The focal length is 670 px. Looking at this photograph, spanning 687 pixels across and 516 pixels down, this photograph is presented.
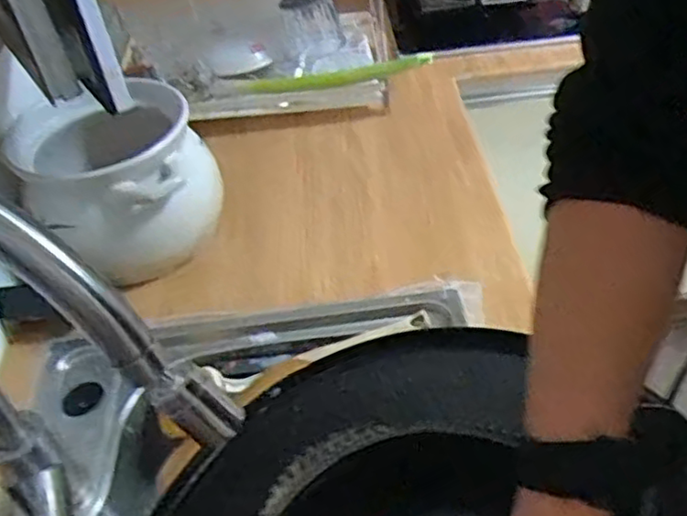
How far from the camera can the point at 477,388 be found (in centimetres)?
49.4

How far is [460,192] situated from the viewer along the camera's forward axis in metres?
0.89

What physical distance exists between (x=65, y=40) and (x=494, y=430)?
18.60 inches

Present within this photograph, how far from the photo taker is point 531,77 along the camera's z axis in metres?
1.03

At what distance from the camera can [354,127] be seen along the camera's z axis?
939 mm

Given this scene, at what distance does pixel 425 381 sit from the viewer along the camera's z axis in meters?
0.52

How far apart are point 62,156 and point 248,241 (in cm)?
22.3

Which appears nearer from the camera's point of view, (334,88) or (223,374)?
(223,374)

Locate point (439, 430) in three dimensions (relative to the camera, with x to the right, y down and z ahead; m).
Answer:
(0.070, 0.125, 0.485)

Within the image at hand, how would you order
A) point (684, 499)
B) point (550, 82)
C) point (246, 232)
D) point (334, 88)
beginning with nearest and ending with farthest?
point (684, 499)
point (246, 232)
point (334, 88)
point (550, 82)

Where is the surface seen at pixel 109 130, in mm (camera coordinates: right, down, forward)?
(-264, -145, 782)

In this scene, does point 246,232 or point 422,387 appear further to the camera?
point 246,232

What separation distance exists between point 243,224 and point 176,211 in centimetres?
12.6

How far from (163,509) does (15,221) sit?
11.21 inches

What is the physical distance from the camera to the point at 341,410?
52.2 cm

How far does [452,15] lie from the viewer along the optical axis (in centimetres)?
116.6

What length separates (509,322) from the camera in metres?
0.67

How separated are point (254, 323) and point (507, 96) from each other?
582 millimetres

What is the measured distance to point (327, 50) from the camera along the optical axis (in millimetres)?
981

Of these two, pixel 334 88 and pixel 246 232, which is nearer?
pixel 246 232

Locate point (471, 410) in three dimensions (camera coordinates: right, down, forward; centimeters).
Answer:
(9.3, 11.1, 48.6)

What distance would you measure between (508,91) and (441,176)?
0.796 feet

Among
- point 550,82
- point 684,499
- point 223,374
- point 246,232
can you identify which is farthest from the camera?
point 550,82
